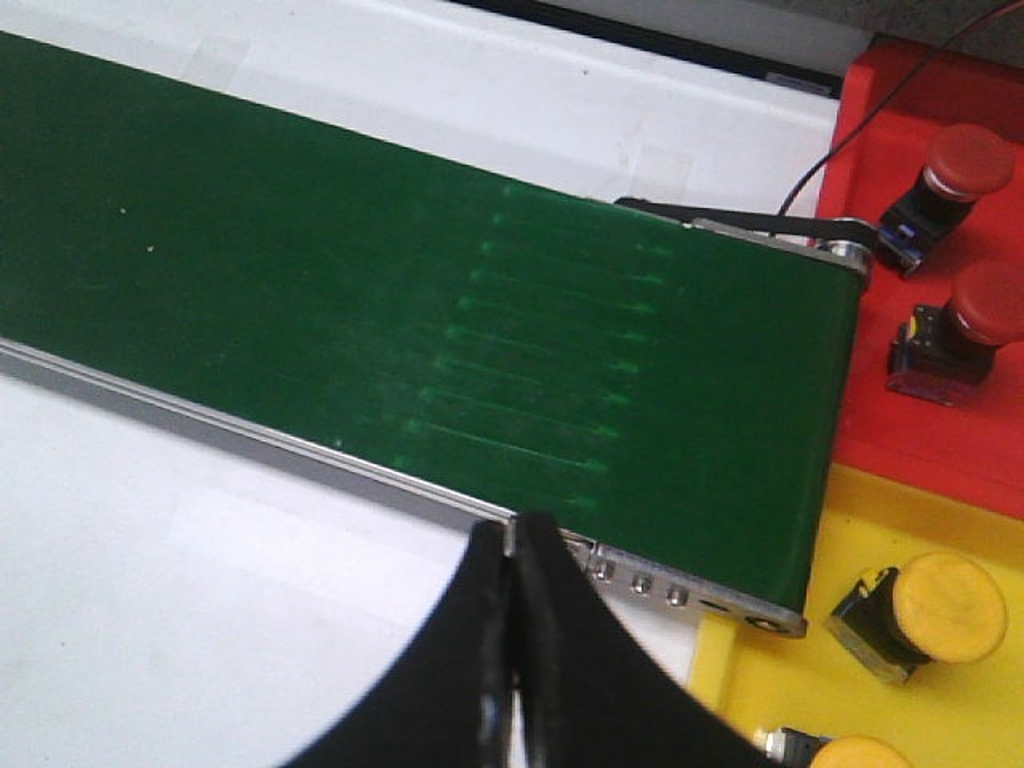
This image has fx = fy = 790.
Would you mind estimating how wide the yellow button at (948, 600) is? 39mm
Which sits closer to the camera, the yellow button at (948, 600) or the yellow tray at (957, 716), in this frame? the yellow button
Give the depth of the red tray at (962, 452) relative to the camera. 377mm
